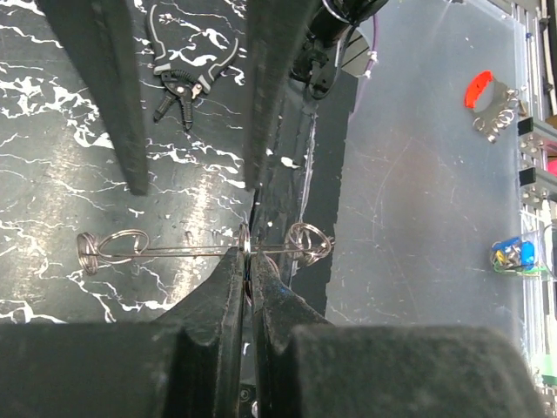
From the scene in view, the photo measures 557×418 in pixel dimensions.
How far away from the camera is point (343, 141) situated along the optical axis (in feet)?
1.818

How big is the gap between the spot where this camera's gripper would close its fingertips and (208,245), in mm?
289

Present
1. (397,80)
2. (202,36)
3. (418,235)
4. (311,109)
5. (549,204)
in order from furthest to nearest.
(549,204), (397,80), (418,235), (311,109), (202,36)

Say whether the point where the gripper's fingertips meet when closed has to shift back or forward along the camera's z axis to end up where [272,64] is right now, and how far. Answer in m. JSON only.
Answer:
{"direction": "back", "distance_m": 0.041}

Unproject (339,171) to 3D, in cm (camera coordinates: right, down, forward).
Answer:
(8.5, -5.3, 53.9)

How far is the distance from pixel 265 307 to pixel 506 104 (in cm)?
82.5

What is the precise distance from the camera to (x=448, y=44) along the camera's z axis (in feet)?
2.376

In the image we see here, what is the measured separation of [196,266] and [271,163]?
16.8 centimetres

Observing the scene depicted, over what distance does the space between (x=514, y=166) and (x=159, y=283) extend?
679mm

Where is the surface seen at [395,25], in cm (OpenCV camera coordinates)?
(20.2, -31.9, 66.9)

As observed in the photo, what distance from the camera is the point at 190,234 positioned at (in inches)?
16.61

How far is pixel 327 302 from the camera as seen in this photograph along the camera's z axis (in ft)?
1.582

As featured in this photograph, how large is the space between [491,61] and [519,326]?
507 mm

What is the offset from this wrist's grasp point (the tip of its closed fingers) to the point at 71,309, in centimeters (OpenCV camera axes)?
(-18.9, 7.9, 20.3)

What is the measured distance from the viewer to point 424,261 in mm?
573

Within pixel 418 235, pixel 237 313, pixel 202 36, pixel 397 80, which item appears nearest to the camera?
pixel 237 313

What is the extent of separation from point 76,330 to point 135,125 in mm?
89

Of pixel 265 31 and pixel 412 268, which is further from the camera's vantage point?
pixel 412 268

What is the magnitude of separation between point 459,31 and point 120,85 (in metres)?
0.818

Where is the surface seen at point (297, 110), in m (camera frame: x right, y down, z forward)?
(0.025, -0.138, 0.532)

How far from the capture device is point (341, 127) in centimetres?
55.9

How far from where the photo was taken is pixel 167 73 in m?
0.447

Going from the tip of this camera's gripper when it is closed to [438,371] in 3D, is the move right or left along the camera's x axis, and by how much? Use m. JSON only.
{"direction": "right", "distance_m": 0.026}

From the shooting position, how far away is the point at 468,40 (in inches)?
29.87

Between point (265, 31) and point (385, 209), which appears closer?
point (265, 31)

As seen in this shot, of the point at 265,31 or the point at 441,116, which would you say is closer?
the point at 265,31

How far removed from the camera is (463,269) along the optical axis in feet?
1.992
